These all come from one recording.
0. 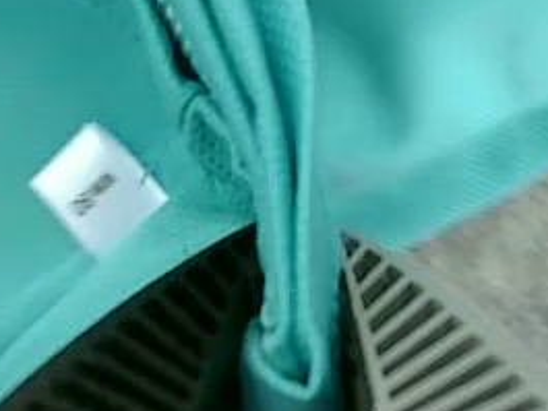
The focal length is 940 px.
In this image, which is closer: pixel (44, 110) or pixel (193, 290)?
pixel (193, 290)
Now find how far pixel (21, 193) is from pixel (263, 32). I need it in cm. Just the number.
5.0
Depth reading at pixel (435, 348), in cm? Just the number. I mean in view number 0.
10.1
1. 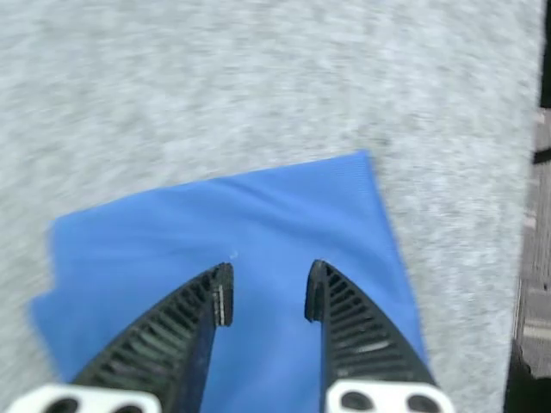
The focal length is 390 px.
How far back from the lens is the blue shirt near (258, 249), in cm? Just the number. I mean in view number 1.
21.5
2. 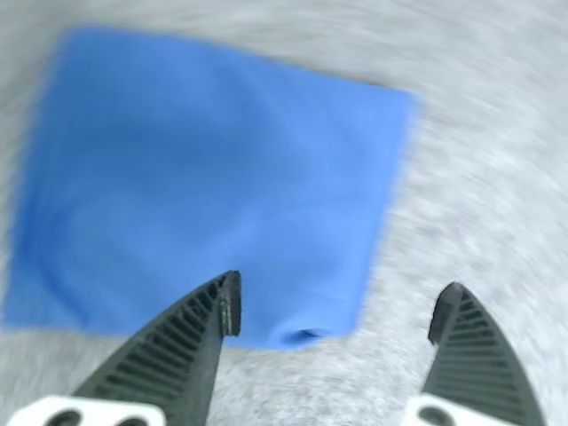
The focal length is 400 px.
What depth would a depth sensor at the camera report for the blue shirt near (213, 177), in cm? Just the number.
22.1
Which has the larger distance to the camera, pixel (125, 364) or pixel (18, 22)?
pixel (18, 22)
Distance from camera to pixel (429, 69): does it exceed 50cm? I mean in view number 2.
No.
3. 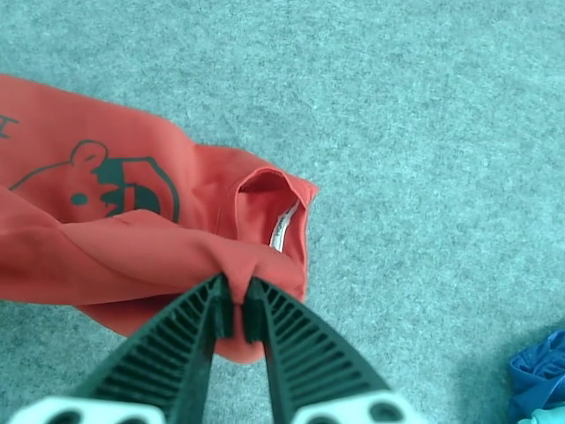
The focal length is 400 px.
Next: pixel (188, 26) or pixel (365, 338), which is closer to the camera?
pixel (365, 338)
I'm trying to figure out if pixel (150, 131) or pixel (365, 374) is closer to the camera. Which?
pixel (365, 374)
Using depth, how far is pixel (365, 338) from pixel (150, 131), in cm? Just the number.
19.9
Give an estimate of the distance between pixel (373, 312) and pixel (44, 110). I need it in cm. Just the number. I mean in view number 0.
7.0
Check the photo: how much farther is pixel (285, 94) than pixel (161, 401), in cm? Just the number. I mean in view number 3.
24.6
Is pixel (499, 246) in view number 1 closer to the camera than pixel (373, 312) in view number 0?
No.
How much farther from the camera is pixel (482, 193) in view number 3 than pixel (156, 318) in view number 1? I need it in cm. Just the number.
21.9
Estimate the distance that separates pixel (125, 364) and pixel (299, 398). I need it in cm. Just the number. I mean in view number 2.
17.0
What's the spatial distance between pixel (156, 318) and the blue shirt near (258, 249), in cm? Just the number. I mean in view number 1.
11.7
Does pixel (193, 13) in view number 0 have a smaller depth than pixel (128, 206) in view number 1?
Yes.
